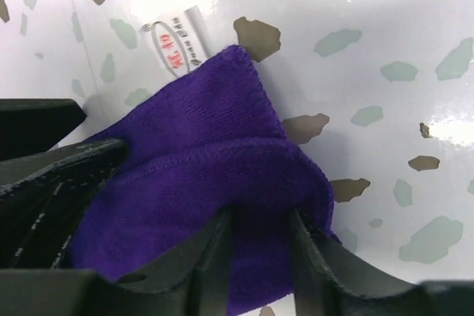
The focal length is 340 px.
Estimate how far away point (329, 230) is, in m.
0.144
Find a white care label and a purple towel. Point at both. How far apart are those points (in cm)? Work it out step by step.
White care label: pixel (171, 34), depth ≈ 13.9 cm
Purple towel: pixel (210, 148), depth ≈ 13.7 cm
Gap in the image plane ≈ 5.1 cm
Depth gap = 13.9 − 13.7 = 0.2 cm
Distance = √(gap in the image plane² + depth gap²) = √(5.1² + 0.2²) = 5.1 cm
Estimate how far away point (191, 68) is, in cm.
14.2
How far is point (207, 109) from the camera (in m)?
0.137
